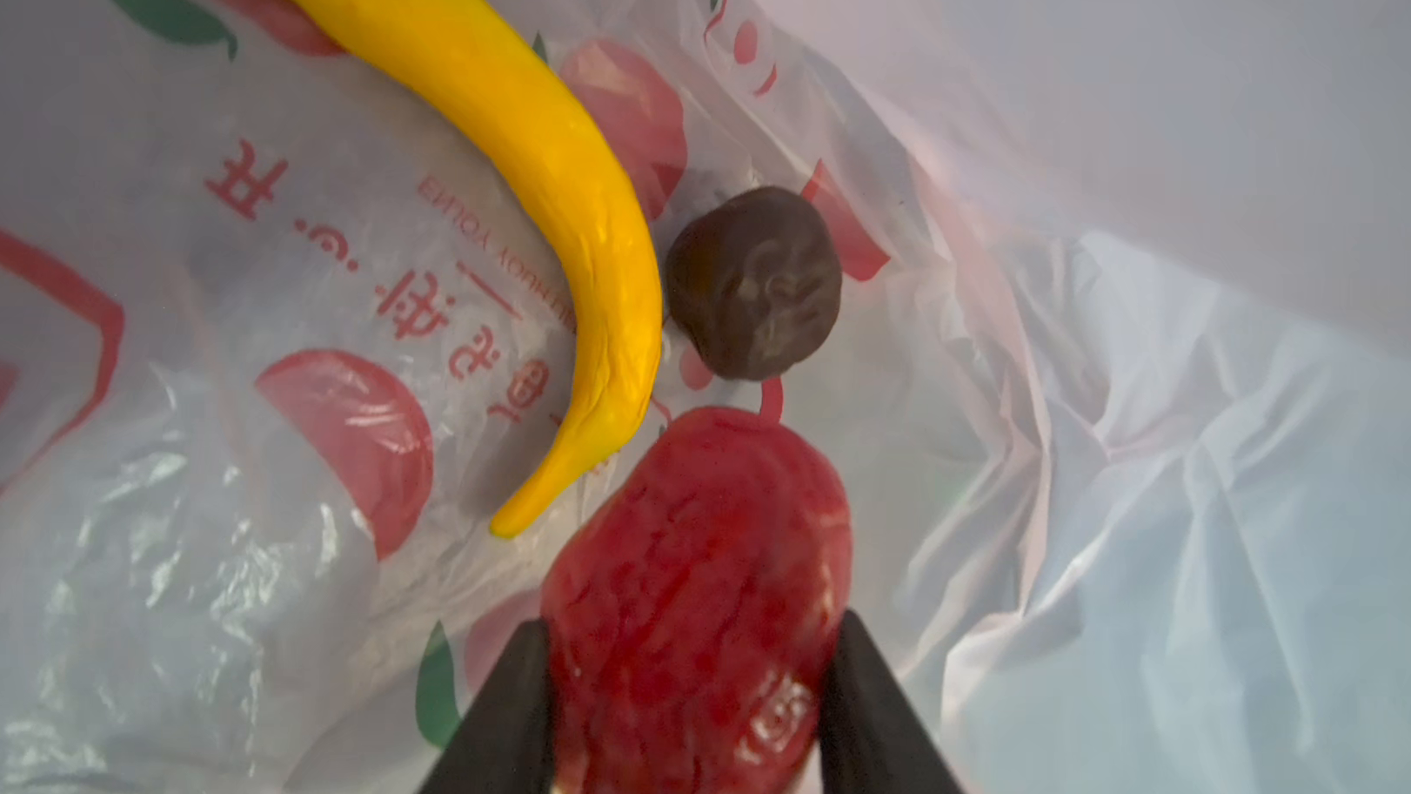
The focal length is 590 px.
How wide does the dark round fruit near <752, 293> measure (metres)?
0.060
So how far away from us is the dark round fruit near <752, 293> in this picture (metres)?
0.194
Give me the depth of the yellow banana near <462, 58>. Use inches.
5.8
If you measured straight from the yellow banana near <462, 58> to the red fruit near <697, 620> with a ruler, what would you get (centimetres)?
13.2
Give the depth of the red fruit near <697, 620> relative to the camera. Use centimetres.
7.5
